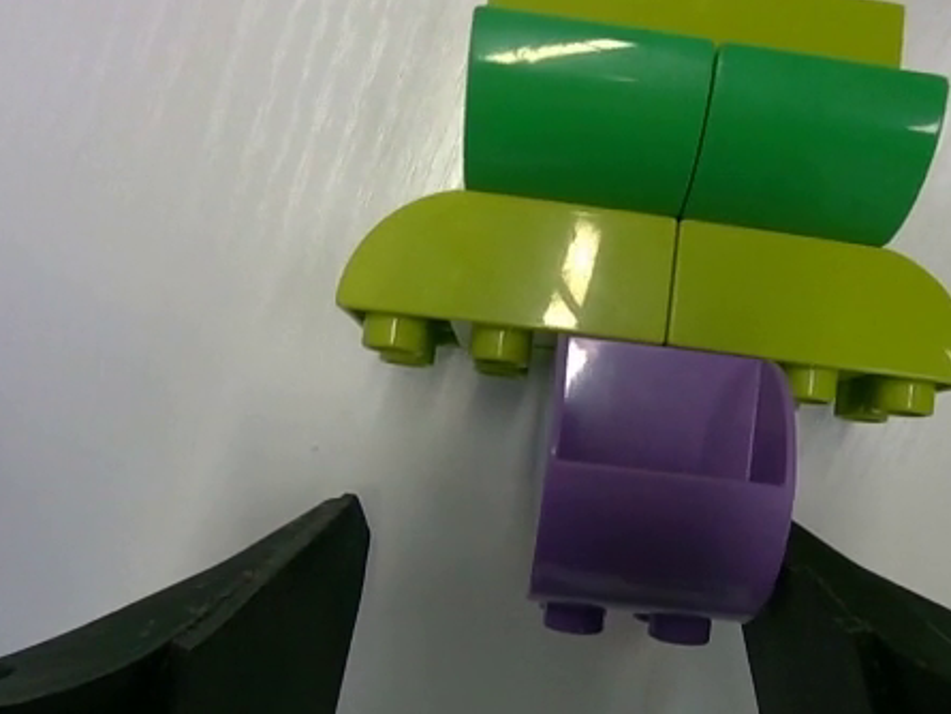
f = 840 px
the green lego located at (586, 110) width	32 millimeters
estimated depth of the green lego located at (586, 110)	111 millimeters
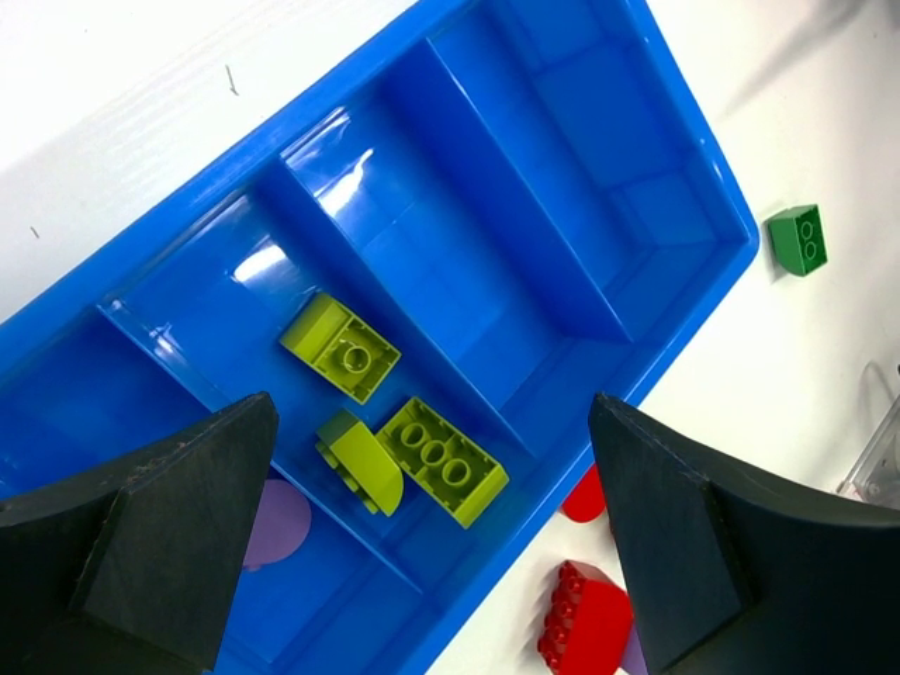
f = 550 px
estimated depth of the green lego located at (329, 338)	256 millimeters
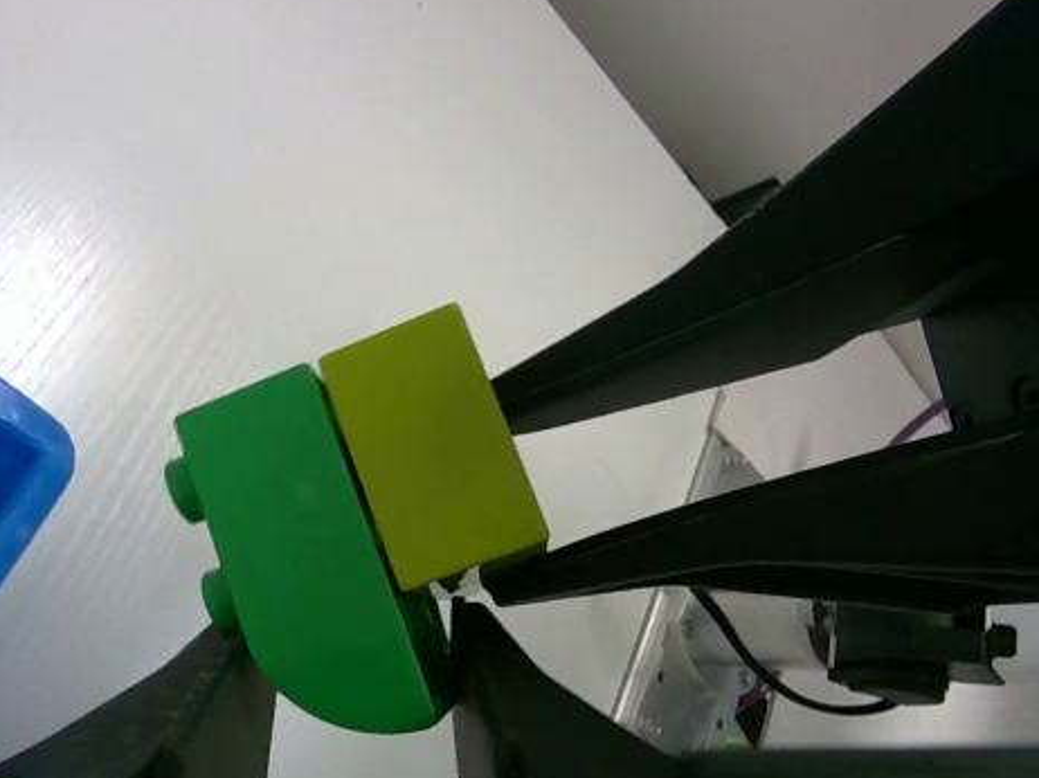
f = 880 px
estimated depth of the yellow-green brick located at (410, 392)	109 millimeters
